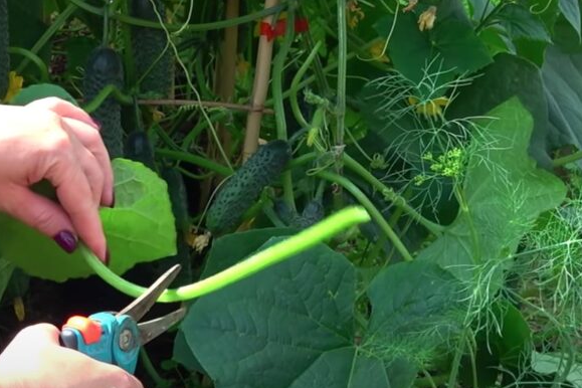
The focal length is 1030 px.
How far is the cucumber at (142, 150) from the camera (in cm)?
131.5
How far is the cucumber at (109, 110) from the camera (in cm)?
127.5
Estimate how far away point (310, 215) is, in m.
1.227
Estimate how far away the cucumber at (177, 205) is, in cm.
141.9
